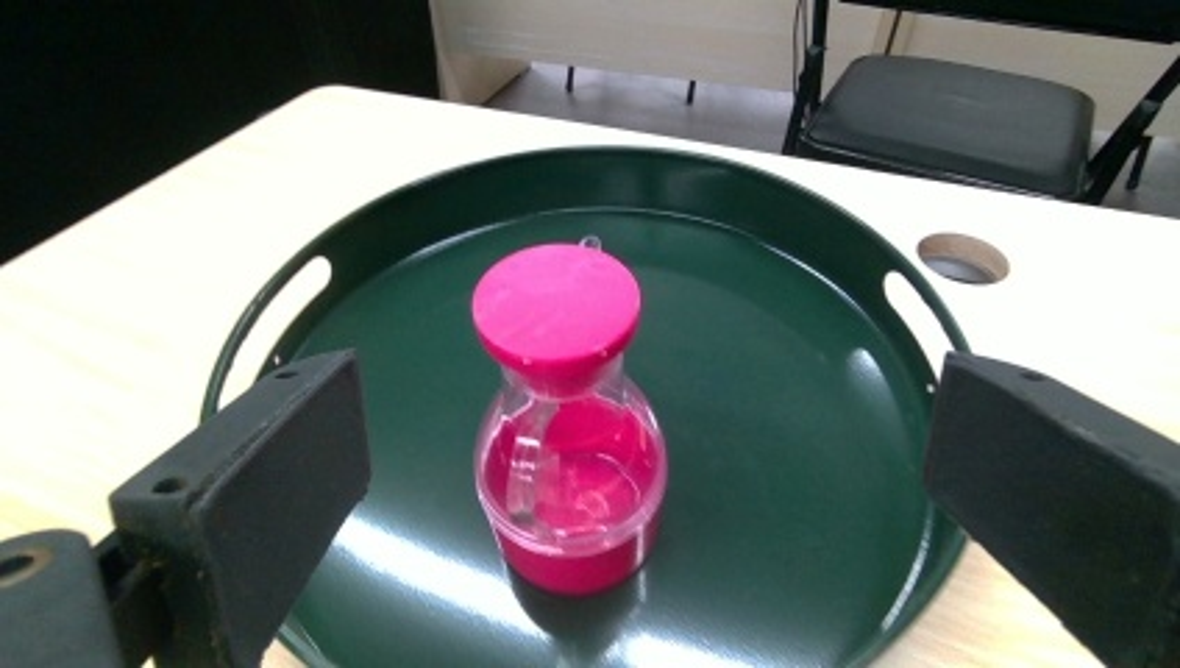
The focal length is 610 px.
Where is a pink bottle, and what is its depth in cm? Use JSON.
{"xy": [569, 418], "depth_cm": 16.2}
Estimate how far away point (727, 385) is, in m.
0.283
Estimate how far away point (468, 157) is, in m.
0.458
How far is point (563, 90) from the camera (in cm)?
203.3
